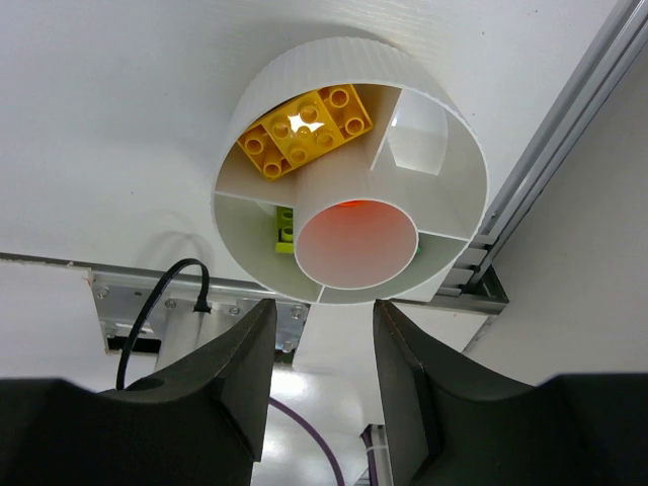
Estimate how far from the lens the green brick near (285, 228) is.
~25.5 centimeters
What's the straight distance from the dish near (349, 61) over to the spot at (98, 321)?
~33.8 centimeters
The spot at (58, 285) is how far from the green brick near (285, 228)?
~24.9 centimeters
